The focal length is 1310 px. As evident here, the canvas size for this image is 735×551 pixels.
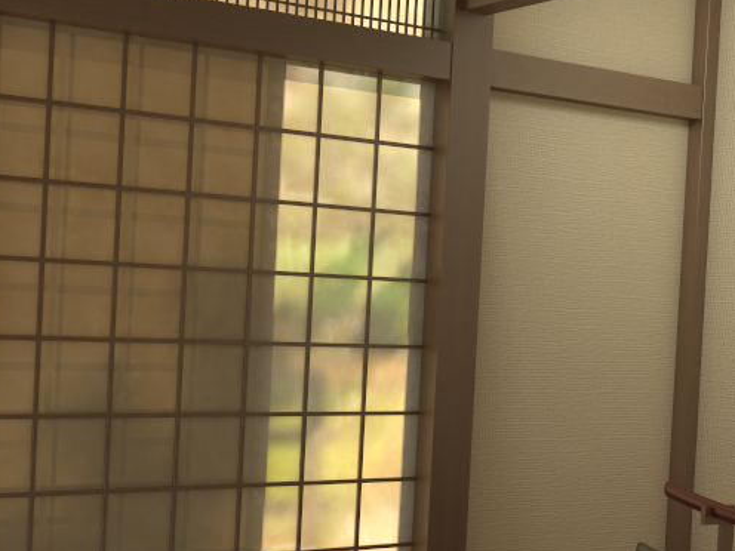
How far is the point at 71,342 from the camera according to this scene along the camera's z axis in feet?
13.7

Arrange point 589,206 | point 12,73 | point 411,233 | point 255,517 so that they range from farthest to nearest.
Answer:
1. point 589,206
2. point 411,233
3. point 255,517
4. point 12,73

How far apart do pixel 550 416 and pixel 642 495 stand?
65 centimetres

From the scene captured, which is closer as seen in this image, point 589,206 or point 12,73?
point 12,73

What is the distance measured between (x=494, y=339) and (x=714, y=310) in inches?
44.0

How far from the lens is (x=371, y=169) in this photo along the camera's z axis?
15.9ft

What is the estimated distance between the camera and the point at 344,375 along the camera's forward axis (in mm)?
4797

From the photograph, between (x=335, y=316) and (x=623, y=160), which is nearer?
(x=335, y=316)

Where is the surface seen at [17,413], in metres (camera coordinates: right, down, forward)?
(-1.11, 0.44, 4.08)

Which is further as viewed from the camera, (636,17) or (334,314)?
(636,17)

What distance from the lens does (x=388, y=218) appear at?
4901mm

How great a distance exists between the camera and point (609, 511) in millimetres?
5565

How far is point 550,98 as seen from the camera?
209 inches

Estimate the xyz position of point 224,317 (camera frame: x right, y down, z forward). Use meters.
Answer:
(-0.49, 0.15, 4.51)

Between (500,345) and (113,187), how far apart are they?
1740mm

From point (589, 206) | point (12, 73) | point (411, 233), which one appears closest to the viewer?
point (12, 73)

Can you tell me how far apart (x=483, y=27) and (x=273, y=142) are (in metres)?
0.99

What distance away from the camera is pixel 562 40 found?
5.35 metres

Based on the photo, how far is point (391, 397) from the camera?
4923mm

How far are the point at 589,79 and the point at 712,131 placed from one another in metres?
0.74

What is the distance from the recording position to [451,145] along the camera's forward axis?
4944 millimetres

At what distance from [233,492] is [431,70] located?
170 cm

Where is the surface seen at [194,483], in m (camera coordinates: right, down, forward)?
(-0.59, 0.71, 4.45)
